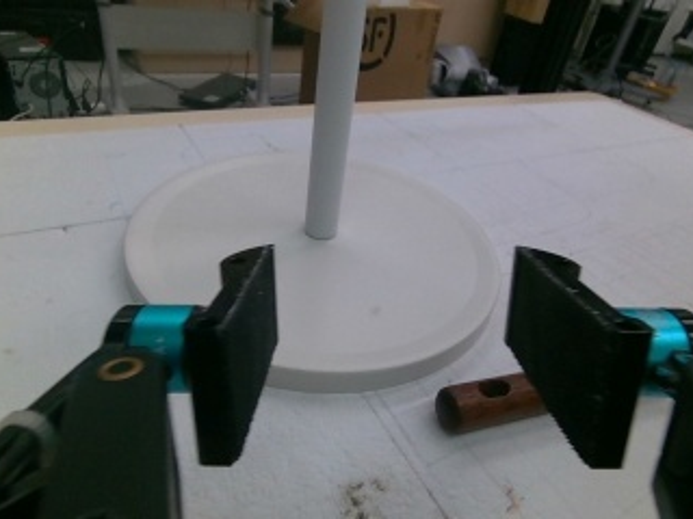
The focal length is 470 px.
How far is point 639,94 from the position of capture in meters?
3.33

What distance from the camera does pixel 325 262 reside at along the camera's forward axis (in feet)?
0.83

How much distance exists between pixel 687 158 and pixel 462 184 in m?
0.32

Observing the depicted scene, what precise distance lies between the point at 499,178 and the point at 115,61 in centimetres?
181.0

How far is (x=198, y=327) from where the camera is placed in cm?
7.4

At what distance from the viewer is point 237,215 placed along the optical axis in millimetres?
278

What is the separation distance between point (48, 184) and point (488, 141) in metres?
0.38

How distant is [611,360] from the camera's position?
70 millimetres

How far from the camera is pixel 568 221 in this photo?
0.35 m

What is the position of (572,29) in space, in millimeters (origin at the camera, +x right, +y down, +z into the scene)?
(654, -667, 1344)

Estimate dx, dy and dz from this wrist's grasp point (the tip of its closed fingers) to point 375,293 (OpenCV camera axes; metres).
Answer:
(0.005, 0.010, 0.126)

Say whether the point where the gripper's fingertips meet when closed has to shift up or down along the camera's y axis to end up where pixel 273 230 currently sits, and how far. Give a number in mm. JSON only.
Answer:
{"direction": "up", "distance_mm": 24}

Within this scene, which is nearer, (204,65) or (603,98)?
(603,98)

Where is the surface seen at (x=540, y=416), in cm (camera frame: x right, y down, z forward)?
(8.5, 6.9, 20.4)

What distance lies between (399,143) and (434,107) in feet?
0.42

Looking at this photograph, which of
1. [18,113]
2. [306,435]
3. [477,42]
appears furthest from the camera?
[477,42]

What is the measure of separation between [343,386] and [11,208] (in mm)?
225

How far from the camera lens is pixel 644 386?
74 mm

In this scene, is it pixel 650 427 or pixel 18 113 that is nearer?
pixel 650 427

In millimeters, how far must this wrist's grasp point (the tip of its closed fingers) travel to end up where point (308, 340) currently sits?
101

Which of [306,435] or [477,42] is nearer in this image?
[306,435]

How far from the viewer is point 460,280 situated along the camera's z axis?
258 mm

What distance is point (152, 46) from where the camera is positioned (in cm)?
184.3

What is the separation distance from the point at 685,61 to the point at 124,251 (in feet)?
19.02

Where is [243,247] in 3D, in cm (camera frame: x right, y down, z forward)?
(-5.5, -0.6, 25.4)

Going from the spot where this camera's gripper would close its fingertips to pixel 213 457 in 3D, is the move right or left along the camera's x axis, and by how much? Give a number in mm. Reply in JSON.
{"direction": "left", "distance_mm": 32}

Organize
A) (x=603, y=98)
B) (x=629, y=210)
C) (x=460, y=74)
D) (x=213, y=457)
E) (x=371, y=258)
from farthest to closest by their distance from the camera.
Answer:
(x=460, y=74), (x=603, y=98), (x=629, y=210), (x=371, y=258), (x=213, y=457)
